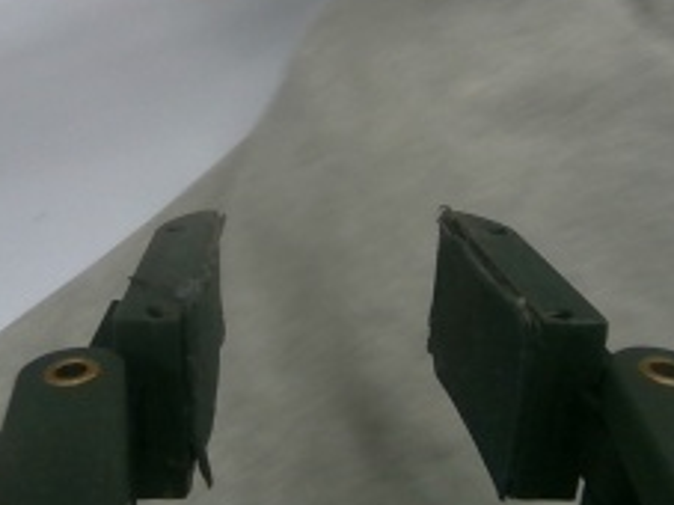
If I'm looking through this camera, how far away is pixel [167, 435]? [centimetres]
7.6
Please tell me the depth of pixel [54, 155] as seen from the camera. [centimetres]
21.6
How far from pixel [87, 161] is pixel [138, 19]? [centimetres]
7.7
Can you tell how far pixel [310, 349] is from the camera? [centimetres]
18.1
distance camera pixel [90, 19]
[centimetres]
25.5
